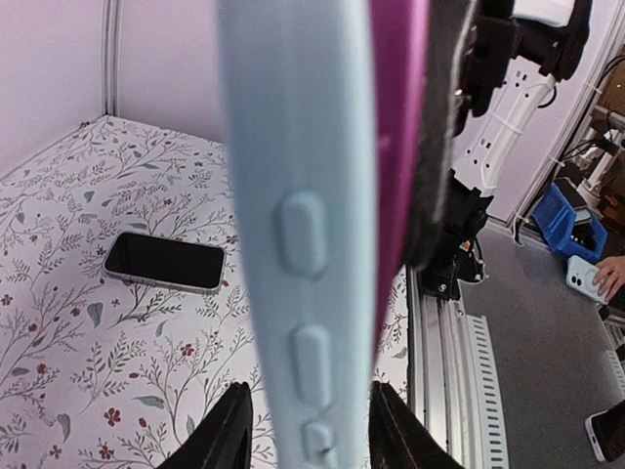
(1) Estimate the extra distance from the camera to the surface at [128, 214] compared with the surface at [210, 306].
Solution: The surface at [128, 214] is farther by 7.4cm.
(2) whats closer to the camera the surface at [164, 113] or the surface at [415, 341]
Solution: That's the surface at [415, 341].
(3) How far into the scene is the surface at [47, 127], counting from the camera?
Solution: Roughly 51.5cm.
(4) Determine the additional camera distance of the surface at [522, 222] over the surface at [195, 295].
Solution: 31.1cm behind.
